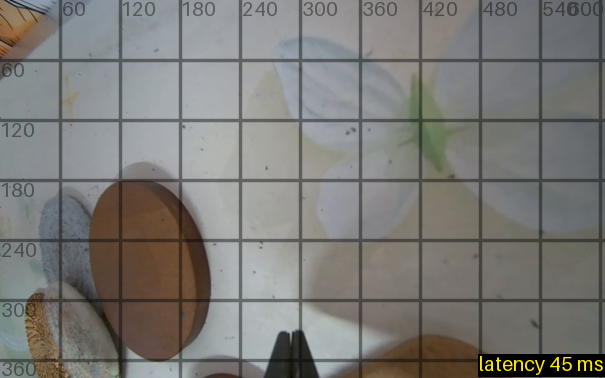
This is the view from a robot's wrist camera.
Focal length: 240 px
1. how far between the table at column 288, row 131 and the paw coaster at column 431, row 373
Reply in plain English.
Going straight from the table at column 288, row 131 to the paw coaster at column 431, row 373 covers 10.2 centimeters.
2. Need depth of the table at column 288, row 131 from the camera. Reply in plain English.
From the lens, the table at column 288, row 131 is about 10.7 centimeters away.
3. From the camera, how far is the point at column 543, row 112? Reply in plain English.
The estimated depth of the point at column 543, row 112 from the camera is 7.4 centimeters.
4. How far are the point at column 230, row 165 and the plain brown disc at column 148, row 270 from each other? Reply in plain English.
Straight-line distance, the point at column 230, row 165 to the plain brown disc at column 148, row 270: 8.2 centimeters.
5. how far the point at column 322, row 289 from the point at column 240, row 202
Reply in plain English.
The actual distance between the point at column 322, row 289 and the point at column 240, row 202 is close to 5.6 centimeters.
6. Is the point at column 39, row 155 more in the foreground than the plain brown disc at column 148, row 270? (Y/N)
N
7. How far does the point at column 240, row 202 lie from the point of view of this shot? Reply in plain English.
The camera's distance to the point at column 240, row 202 comes out to 11.9 centimeters.
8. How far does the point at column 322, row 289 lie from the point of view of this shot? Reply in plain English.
Measured from the camera, the point at column 322, row 289 is 10.2 centimeters away.
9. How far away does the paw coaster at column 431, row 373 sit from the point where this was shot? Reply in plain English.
Relative to the camera, the paw coaster at column 431, row 373 sits at a depth of 8.1 centimeters.
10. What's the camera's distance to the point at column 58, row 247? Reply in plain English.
Along the camera's viewing axis, the point at column 58, row 247 is 19.9 centimeters out.
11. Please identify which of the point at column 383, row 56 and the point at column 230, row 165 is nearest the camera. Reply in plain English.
Of the point at column 383, row 56 and the point at column 230, row 165, the one in front from the camera's view is the point at column 383, row 56.
